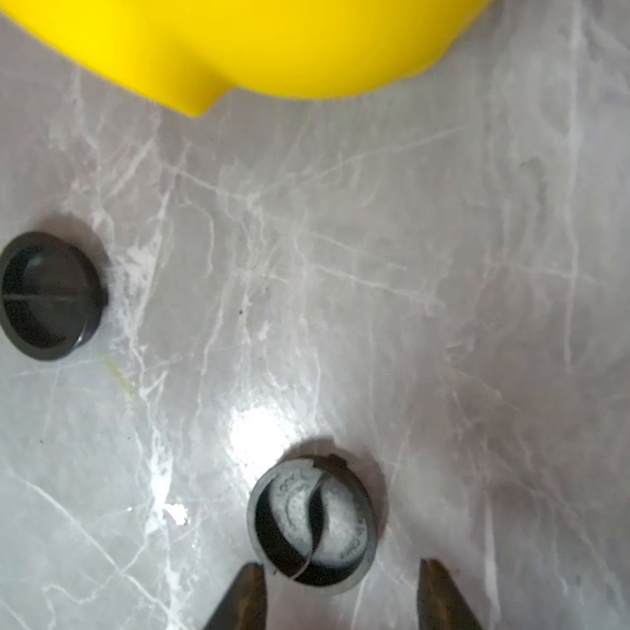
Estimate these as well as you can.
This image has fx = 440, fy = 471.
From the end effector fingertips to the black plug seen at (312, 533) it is 1.1 in.
